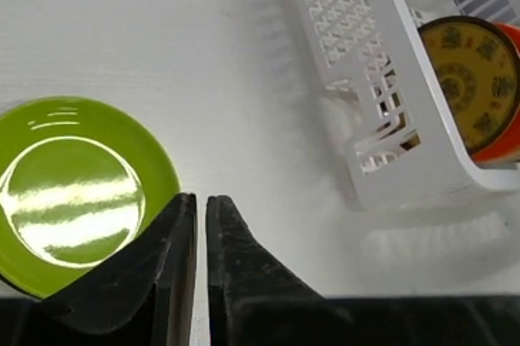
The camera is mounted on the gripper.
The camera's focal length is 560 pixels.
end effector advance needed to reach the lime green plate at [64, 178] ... 0.147m
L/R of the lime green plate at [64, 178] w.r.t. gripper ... left
